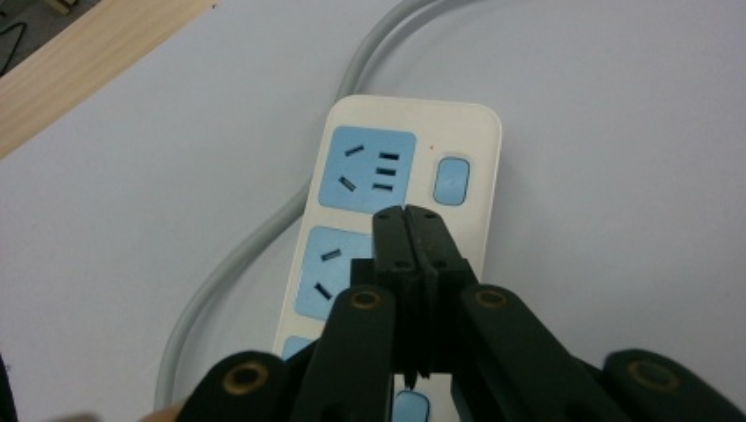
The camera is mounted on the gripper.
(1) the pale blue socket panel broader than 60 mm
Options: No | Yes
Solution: No
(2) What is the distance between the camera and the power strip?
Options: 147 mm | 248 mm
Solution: 147 mm
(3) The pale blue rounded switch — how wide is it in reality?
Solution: 11 mm
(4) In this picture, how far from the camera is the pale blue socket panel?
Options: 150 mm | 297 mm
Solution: 150 mm
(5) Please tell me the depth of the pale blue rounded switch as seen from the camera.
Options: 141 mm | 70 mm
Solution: 141 mm
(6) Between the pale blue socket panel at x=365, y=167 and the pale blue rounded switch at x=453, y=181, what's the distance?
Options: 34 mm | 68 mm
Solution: 34 mm
